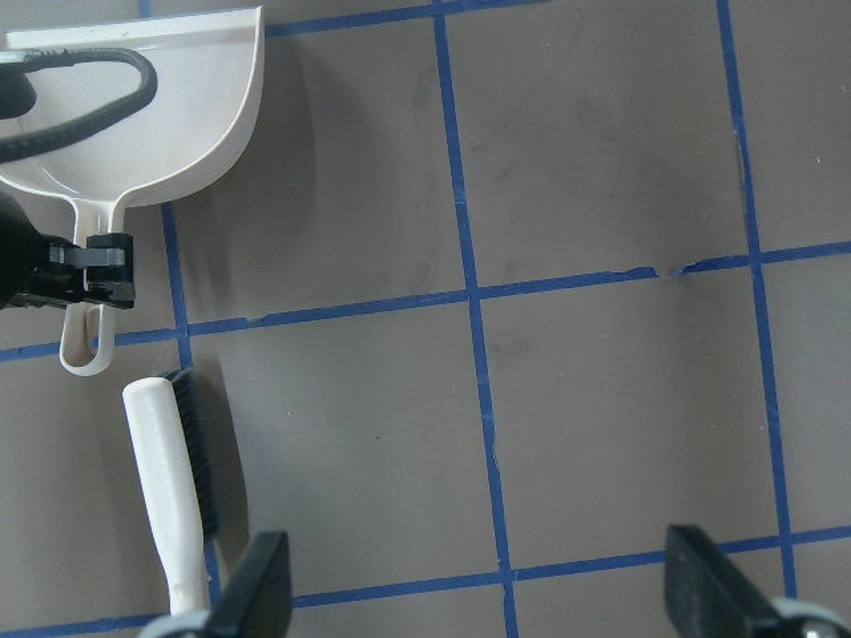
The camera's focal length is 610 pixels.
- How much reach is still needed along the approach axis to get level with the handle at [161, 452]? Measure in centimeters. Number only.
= 29.7
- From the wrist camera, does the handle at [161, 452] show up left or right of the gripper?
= left
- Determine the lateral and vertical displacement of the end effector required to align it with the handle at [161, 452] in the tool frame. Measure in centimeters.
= left: 21.3, down: 7.0
